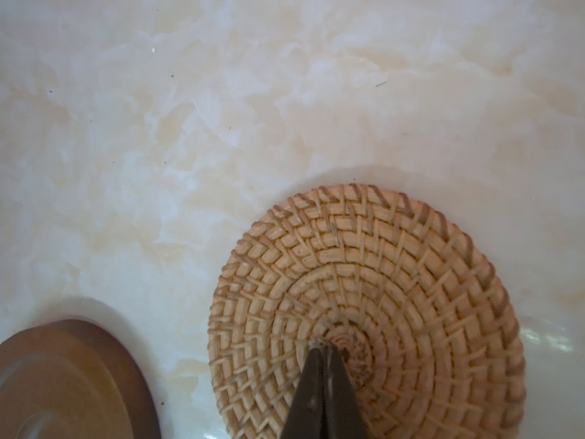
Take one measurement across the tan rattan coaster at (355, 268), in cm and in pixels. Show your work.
Actual span ≈ 10.5 cm
Edge pixels: (209, 323), (518, 325)
Apparent span = √((518 - 209)² + (325 - 323)²) = 309 px
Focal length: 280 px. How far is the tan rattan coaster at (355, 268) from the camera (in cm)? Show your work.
Depth = focal length × actual span / apparent span = 280 × 10.5 / 309 = 9.5 cm
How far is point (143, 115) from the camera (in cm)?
13.9
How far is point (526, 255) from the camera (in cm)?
9.1
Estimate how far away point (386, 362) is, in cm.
9.1
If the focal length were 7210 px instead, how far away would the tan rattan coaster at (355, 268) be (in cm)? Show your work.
Depth = focal length × actual span / apparent span = 7210 × 10.5 / 309 = 245.0 cm
